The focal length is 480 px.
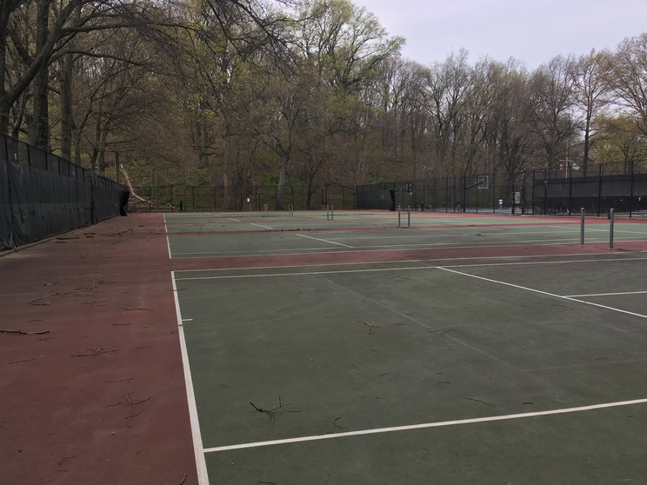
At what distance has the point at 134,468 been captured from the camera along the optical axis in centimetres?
293

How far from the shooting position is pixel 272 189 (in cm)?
6517

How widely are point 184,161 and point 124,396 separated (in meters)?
52.0

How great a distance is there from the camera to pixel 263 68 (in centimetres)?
1461

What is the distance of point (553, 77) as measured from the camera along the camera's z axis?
61984 millimetres

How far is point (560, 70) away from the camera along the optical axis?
202 feet

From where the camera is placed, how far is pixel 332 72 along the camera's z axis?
187 ft

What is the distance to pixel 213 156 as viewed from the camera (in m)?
69.0

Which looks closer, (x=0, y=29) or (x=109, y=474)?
(x=109, y=474)

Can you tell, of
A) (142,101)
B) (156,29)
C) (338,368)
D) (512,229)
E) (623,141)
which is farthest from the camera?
(623,141)

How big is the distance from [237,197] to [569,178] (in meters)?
37.6

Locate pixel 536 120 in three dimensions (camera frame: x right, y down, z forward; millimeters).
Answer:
(27770, -15888, 63461)

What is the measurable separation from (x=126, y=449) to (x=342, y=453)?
1421mm

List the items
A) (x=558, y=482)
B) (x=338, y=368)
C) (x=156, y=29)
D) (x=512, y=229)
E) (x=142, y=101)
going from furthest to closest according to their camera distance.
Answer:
(x=142, y=101) > (x=512, y=229) > (x=156, y=29) > (x=338, y=368) > (x=558, y=482)

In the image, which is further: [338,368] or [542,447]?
[338,368]

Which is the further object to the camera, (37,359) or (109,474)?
(37,359)

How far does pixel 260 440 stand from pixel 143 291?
6.14 meters

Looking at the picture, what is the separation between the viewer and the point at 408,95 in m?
75.8

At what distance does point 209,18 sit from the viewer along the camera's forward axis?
48.0 feet

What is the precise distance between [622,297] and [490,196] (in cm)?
5729

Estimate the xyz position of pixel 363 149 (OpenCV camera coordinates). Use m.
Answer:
(5.74, -13.16, 69.07)

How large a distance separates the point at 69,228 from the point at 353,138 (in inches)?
1981

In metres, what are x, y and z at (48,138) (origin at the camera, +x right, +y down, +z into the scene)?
(-14.75, -5.56, 25.87)
